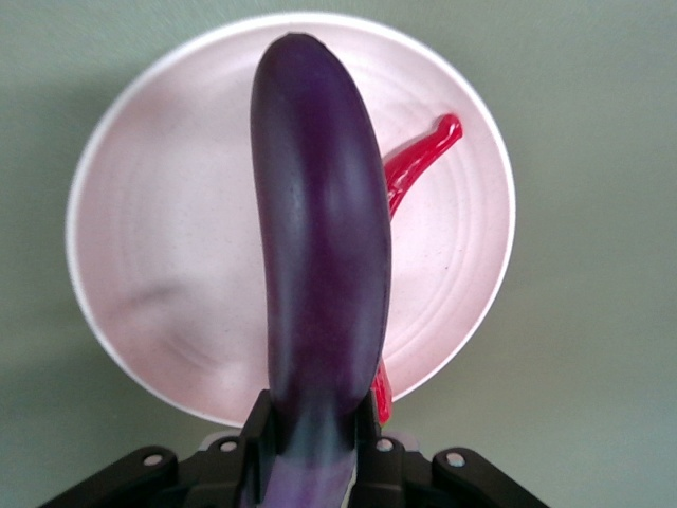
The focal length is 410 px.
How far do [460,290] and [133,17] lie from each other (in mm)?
193

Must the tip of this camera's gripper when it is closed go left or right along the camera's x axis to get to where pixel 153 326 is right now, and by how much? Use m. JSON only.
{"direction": "left", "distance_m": 0.077}

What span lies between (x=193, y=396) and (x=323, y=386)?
103 millimetres

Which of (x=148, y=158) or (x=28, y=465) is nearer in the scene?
(x=148, y=158)

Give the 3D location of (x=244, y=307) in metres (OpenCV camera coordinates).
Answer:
(-0.048, 0.024, 0.203)

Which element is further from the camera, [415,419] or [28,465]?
[415,419]

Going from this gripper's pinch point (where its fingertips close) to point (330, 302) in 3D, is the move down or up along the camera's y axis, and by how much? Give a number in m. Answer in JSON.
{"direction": "up", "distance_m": 0.050}

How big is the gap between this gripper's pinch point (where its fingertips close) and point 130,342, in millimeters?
90

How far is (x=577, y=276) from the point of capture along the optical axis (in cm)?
26.3

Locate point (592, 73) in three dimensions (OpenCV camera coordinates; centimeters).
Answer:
(13.0, -9.6, 21.1)

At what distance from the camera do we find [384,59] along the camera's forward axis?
0.16 m

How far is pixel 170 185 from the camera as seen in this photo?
0.17 meters

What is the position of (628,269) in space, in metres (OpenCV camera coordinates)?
(0.193, 0.007, 0.273)

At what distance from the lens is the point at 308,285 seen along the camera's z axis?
4.64 inches

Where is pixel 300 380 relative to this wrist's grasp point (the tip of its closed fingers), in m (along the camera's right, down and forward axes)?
(-0.003, -0.023, -0.034)

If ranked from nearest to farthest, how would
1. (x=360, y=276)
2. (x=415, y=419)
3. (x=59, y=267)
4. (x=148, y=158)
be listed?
(x=360, y=276)
(x=148, y=158)
(x=59, y=267)
(x=415, y=419)

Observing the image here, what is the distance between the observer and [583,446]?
340 mm

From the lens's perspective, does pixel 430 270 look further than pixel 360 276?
Yes

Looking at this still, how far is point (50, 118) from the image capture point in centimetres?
15.9

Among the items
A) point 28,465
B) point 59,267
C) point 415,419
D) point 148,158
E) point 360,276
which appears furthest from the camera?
point 415,419

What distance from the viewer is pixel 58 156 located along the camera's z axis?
165 millimetres

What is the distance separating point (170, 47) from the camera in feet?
0.53

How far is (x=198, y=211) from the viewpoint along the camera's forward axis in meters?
0.18

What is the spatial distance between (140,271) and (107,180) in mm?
42

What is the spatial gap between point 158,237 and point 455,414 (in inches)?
8.87

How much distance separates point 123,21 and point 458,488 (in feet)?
0.62

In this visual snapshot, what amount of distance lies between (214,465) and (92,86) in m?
0.15
